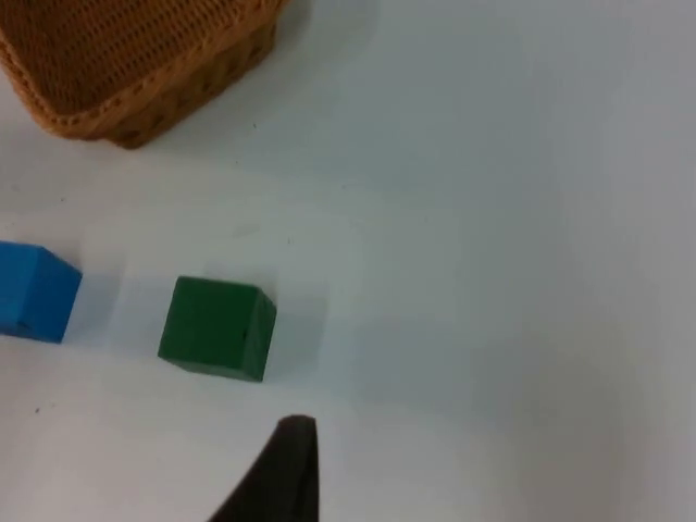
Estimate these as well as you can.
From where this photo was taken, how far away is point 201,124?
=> I'd say 475mm.
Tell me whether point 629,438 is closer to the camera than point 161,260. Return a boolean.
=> true
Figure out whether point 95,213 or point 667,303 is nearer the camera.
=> It's point 667,303.
